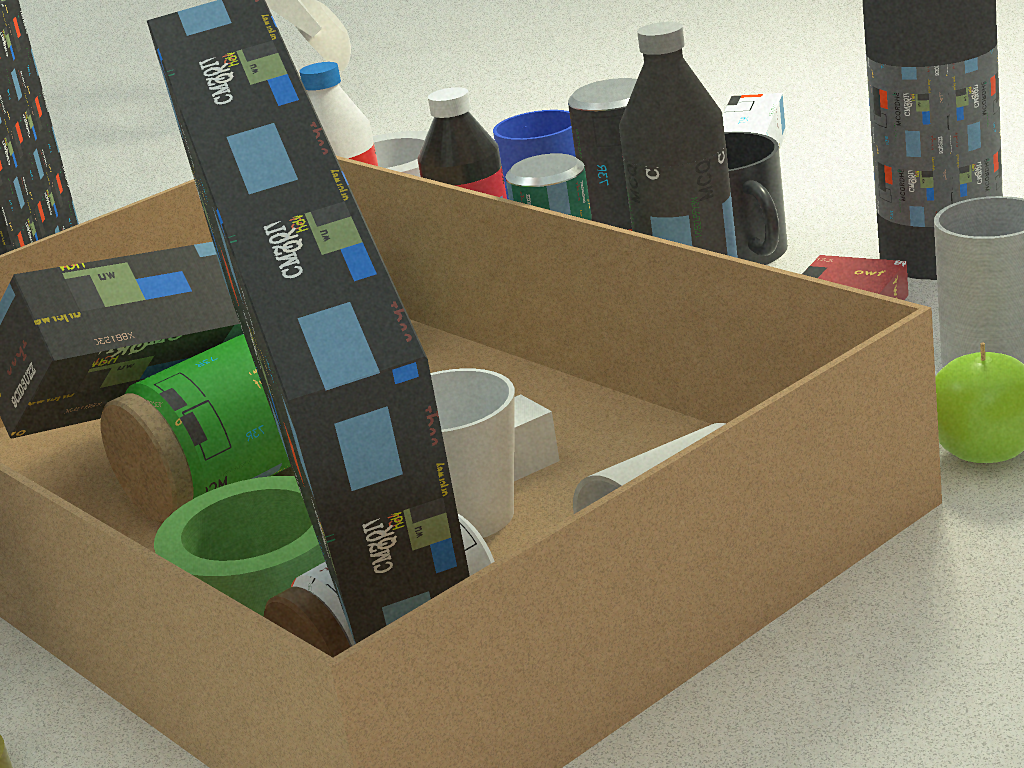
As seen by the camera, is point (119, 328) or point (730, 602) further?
point (119, 328)

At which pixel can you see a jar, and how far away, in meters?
[192, 430], 1.087 meters

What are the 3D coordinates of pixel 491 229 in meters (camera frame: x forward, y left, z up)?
(1.236, 0.014, 0.104)

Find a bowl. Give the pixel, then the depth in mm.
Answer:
[329,35], 1787 mm

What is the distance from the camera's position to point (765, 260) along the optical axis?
1356 millimetres

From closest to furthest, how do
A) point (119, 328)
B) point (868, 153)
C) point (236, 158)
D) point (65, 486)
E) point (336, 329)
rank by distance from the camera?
point (336, 329) → point (236, 158) → point (119, 328) → point (65, 486) → point (868, 153)

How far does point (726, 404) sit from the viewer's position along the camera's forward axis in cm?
112.3

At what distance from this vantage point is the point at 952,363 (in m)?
1.05

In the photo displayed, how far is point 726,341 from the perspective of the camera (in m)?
1.10

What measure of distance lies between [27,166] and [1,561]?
53.3cm

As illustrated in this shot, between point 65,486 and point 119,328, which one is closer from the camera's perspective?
point 119,328

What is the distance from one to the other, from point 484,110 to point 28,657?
0.92 m

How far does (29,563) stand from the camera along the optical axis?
988 mm

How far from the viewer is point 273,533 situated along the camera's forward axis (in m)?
1.06

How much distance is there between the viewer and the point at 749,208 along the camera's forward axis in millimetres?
1334

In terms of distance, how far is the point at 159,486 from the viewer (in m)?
1.10

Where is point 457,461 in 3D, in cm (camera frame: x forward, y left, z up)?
(102.5, 3.0, -4.3)

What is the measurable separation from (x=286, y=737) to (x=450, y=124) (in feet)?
2.08

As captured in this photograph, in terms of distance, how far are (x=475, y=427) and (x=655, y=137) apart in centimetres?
29.1
